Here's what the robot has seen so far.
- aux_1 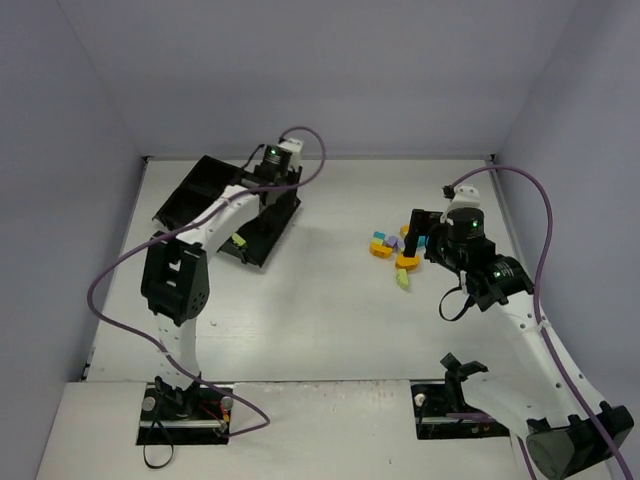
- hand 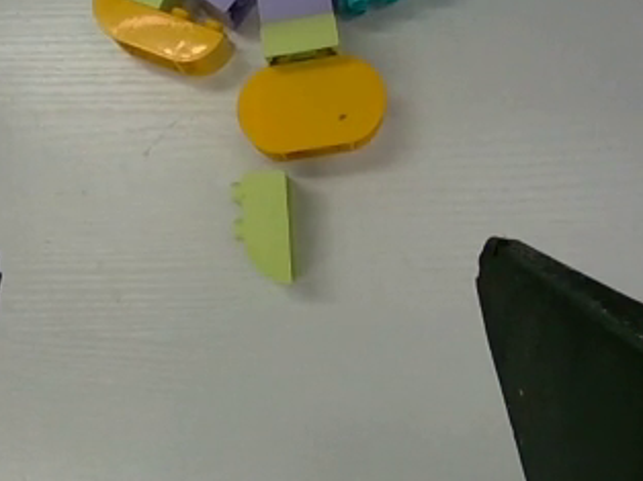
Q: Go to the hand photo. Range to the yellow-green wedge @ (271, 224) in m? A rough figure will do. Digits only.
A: 0.34
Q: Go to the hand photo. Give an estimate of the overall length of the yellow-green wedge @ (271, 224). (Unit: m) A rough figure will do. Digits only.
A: 0.04
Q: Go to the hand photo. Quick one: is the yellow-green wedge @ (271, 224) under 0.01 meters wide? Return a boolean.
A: False
